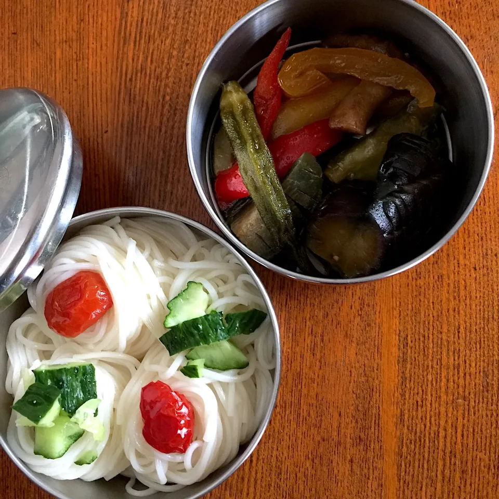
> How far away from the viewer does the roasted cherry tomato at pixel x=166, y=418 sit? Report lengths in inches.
11.3 in
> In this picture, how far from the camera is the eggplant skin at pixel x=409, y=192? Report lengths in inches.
11.7 in
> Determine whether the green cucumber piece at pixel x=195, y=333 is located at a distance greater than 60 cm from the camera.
no
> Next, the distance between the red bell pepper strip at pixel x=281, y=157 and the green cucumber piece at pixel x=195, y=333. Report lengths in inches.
3.3 in
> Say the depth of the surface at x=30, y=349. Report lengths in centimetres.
31.3 cm
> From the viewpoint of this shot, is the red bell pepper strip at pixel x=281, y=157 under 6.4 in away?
no
